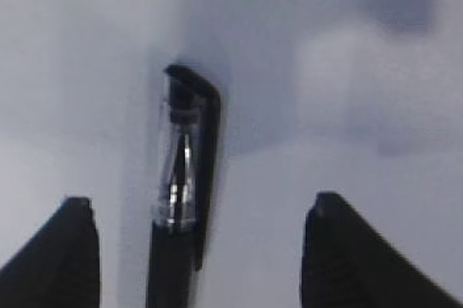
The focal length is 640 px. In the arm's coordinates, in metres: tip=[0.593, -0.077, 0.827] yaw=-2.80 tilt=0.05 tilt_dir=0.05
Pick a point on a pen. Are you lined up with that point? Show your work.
Pen: at (192, 102)
Where the gripper would land: (198, 155)
Gap right in the image ≈ -0.002 m
Gap up in the image ≈ 0.013 m
Image right, in the arm's axes = (cos(yaw), sin(yaw)) = (cos(-2.80), sin(-2.80)) = (-0.942, -0.335)
Image up, in the arm's axes = (-sin(yaw), cos(yaw)) = (0.335, -0.942)
Move = gap right × image right + gap up × image up = -0.002 × (-0.942, -0.335) + 0.013 × (0.335, -0.942) = (0.006, -0.012) m
Goal = tip + move = (0.593, -0.077) + (0.006, -0.012) = (0.599, -0.089) m
Distance to move = √(0.006² + (-0.012)²) = 0.013 m
Lined up (within 0.02 m)? 0.013 < 0.02, so yes
